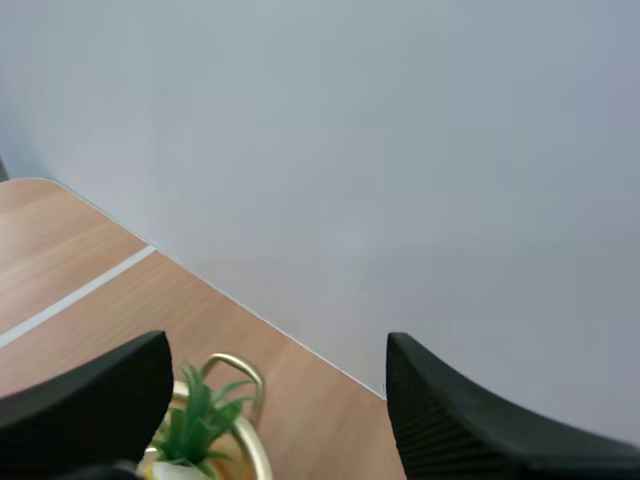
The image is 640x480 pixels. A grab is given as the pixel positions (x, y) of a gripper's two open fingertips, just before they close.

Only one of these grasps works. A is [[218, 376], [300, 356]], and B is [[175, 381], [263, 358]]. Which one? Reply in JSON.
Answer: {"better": "B", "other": "finger_hits_object"}

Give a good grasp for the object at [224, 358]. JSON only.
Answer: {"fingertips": [[210, 349], [251, 395]]}

